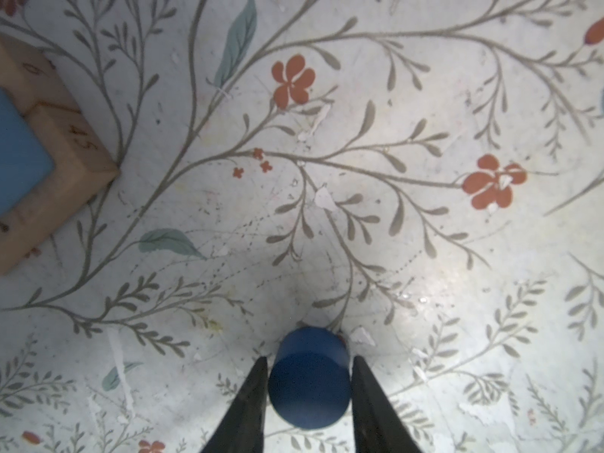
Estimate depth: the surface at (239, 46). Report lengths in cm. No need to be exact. The surface at (239, 46) sits about 9 cm away.
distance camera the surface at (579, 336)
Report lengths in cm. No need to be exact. The depth is 9 cm.
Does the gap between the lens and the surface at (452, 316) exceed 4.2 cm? yes
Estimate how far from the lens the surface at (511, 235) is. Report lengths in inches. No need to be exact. The camera is 3 in from the surface at (511, 235).
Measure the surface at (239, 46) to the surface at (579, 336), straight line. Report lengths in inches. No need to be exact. Best guess: 6 in.
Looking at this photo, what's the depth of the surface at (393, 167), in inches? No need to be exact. Estimated at 3 in.
